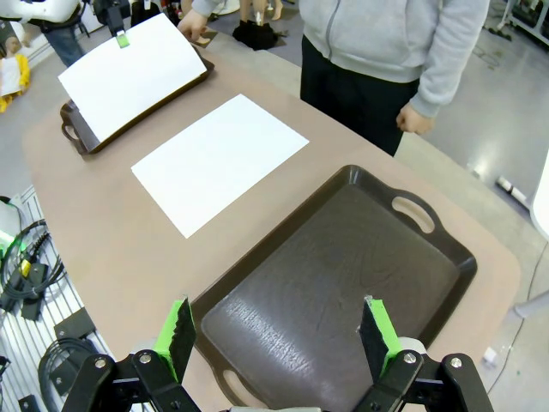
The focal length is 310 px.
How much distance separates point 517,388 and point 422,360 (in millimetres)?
1673

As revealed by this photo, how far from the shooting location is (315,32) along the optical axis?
0.66 meters

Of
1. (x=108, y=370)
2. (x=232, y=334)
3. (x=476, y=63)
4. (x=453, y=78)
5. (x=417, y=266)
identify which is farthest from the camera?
(x=476, y=63)

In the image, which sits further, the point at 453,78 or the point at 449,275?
the point at 453,78

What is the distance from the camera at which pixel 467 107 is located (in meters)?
1.93

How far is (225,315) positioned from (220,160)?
0.952ft

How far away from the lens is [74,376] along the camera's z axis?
0.50m

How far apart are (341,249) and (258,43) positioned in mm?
2325

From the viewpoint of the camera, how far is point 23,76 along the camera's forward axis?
2323 mm

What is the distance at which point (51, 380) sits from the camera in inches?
19.47

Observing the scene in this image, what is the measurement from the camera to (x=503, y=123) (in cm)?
185.2

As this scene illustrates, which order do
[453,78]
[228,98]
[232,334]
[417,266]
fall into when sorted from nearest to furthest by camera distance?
[232,334]
[417,266]
[453,78]
[228,98]

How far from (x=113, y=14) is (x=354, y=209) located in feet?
2.24

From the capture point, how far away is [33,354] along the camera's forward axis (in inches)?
20.76

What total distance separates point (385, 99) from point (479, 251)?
44.5 centimetres

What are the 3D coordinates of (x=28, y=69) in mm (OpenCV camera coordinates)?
(-2770, -1604, 2415)

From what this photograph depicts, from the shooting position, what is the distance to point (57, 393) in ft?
1.59

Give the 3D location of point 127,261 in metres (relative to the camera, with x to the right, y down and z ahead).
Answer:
(-0.254, 0.083, 0.489)

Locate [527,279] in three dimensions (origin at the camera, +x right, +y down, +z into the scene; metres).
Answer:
(1.385, 0.366, 1.280)

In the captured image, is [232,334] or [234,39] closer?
[232,334]

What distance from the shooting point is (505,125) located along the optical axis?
1.84 metres

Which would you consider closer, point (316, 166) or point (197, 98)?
point (316, 166)

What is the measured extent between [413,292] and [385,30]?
501 millimetres
